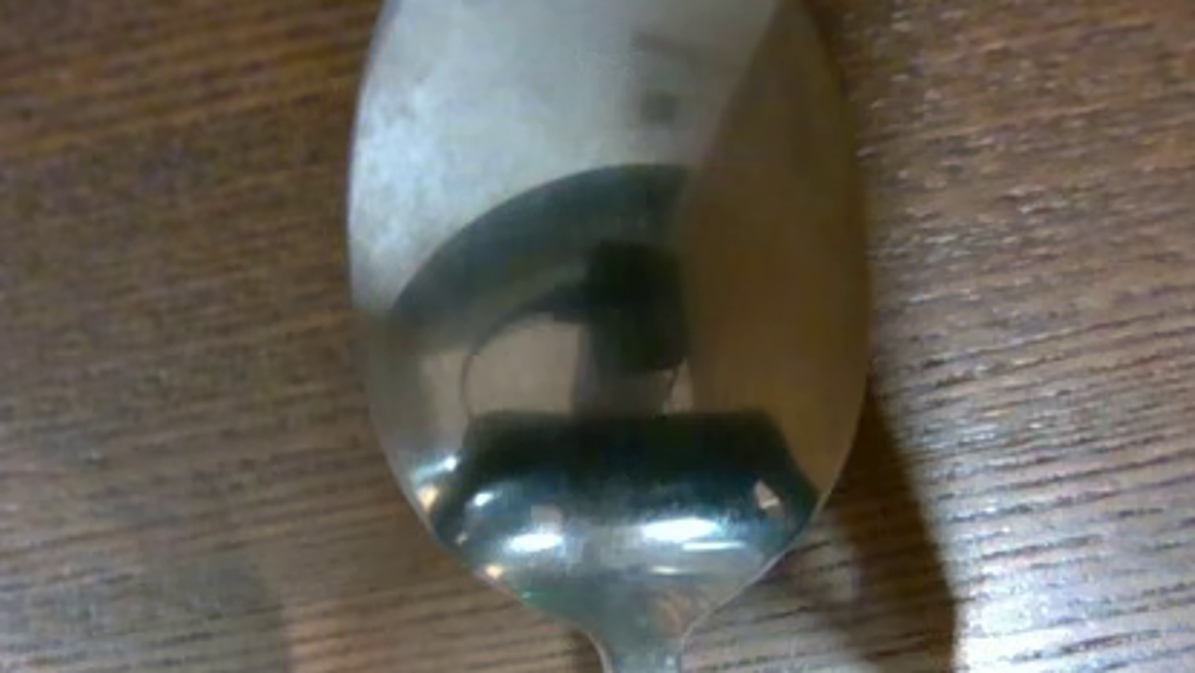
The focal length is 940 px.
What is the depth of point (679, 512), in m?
0.073
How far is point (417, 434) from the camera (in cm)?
7.5
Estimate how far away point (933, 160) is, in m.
0.087
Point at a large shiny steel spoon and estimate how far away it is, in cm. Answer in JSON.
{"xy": [610, 252], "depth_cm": 7.1}
